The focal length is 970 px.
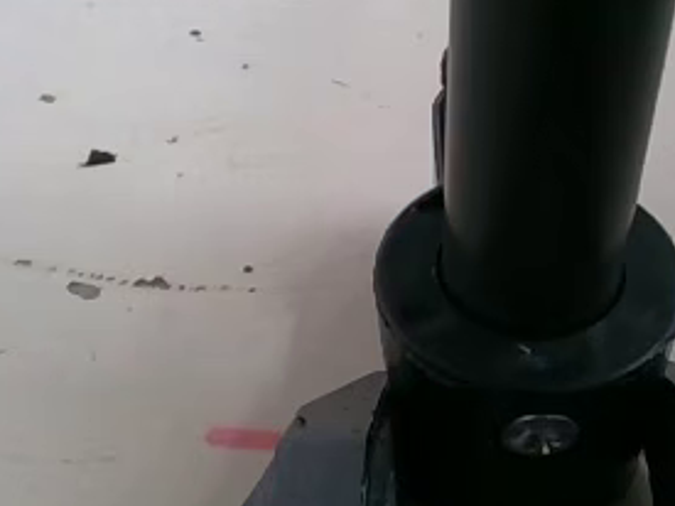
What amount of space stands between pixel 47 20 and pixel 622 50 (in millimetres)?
121

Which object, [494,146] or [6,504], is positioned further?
[6,504]

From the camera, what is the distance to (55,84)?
0.15 m

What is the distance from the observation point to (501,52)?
67 millimetres

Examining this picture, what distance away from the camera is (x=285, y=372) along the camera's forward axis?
0.11m

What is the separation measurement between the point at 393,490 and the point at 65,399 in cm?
4.8

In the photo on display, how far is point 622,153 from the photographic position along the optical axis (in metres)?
0.07

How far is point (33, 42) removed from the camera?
16.0 centimetres

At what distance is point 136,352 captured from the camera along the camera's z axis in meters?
0.12

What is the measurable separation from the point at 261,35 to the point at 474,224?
90 millimetres

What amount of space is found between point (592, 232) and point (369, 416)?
0.02 metres

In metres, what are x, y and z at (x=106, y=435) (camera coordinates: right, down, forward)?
(-0.025, 0.020, 0.108)

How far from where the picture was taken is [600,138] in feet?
0.23

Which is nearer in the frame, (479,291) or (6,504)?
(479,291)

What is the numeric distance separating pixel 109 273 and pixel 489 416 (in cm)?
6.1

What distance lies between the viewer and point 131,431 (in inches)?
4.25

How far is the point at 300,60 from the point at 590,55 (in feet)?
0.30

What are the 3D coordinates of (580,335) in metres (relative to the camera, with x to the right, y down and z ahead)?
(0.020, 0.007, 0.081)

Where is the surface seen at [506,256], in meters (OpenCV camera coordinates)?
(0.014, 0.000, 0.077)

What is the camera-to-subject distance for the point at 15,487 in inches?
4.10
